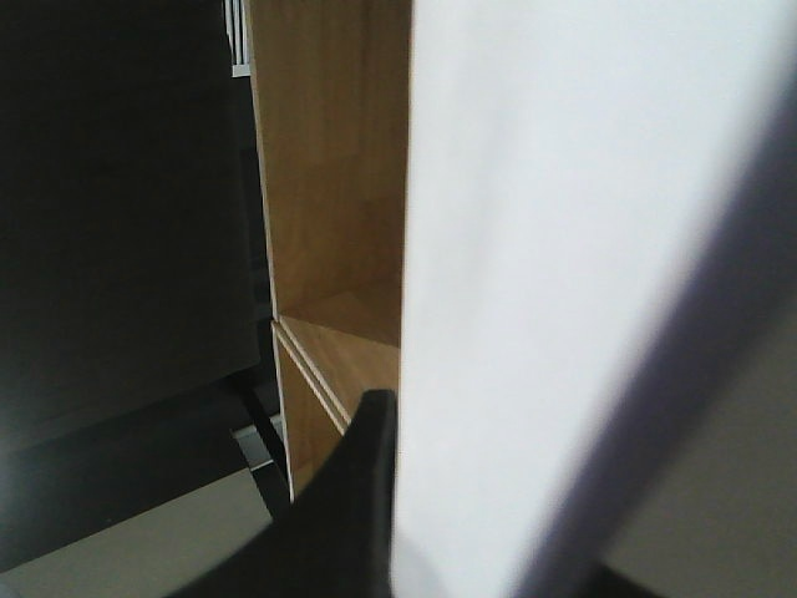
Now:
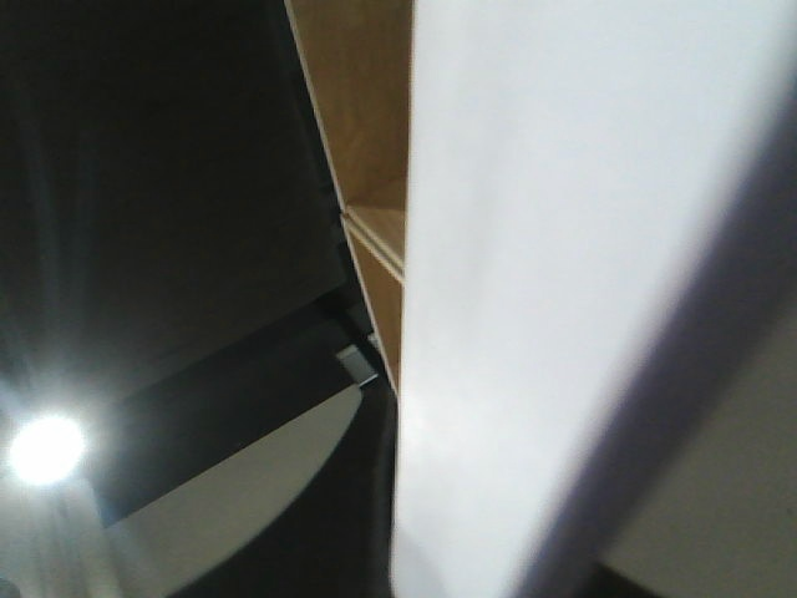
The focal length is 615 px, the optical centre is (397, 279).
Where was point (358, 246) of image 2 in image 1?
[282, 352]
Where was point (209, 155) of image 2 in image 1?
[145, 222]
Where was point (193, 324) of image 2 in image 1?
[90, 386]
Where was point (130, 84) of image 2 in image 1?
[80, 144]
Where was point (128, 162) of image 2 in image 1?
[60, 217]
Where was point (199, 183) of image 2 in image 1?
[129, 247]
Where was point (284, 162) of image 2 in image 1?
[219, 240]
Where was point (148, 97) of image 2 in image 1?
[96, 160]
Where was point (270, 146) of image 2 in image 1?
[208, 223]
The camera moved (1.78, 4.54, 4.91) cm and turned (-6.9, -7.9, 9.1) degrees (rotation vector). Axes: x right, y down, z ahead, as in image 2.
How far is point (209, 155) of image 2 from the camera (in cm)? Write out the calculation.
In image 1: (145, 222)
Lens distortion: small
With the camera's turn undone = (145, 222) rotated by (6.9, 7.9, -9.1) degrees = (225, 184)
Parallax in y = 184 - 155 = 29 px
Pixels from centre = 184 - 279 = -95 px
Depth = (focal length * move down - pixels from centre * move ahead) / parallax = (615 * 4.54 - (-95) * 4.91) / 29 = (2792.1 - (-466.45)) / 29 = 3258.55 / 29 = 112.4 cm
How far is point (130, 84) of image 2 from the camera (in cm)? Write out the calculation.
In image 1: (80, 144)
Lens distortion: small
With the camera's turn undone = (80, 144) rotated by (6.9, 7.9, -9.1) degrees = (151, 119)
Parallax in y = 119 - 84 = 35 px
Pixels from centre = 119 - 279 = -160 px
Depth = (focal length * move down - pixels from centre * move ahead) / parallax = (615 * 4.54 - (-160) * 4.91) / 35 = (2792.1 - (-785.6)) / 35 = 3577.7 / 35 = 102.2 cm
